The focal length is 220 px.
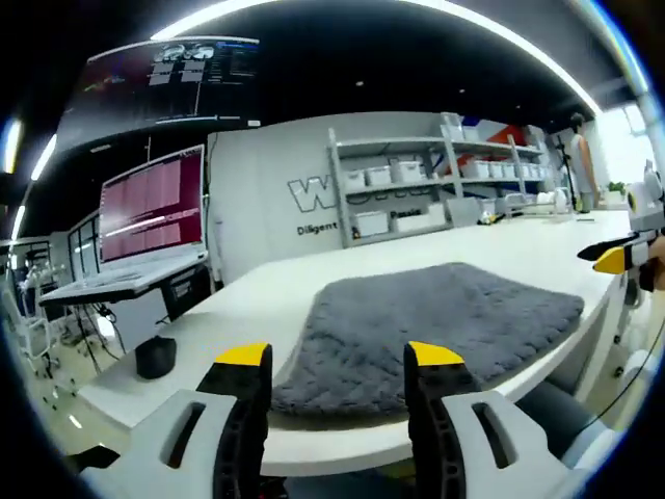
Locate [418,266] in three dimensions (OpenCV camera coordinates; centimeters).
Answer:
(20.7, 4.5, 53.4)

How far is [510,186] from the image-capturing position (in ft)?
9.673

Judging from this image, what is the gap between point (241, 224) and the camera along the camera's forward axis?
2639 millimetres

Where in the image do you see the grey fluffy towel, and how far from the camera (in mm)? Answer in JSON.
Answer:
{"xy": [436, 322], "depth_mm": 212}

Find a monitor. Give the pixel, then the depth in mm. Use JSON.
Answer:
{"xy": [151, 213], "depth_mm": 351}

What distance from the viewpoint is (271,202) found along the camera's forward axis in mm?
2842

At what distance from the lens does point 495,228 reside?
96.7cm

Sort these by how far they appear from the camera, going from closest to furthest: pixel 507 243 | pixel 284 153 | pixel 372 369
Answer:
pixel 372 369
pixel 507 243
pixel 284 153

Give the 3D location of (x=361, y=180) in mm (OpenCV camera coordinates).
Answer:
(284, -801, 2492)

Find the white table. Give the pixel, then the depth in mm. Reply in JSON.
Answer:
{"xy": [260, 301], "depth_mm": 461}

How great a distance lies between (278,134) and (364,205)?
160.6cm

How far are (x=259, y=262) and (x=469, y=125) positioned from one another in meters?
4.339

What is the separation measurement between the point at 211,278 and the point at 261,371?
9.205 ft

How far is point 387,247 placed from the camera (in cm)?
96.3

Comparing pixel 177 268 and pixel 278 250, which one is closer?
pixel 177 268

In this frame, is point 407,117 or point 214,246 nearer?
point 214,246

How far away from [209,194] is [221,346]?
2.900m

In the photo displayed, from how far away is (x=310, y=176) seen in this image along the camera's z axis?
9.472 feet

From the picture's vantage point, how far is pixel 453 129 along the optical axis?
245.8cm

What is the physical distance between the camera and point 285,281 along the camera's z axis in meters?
0.650
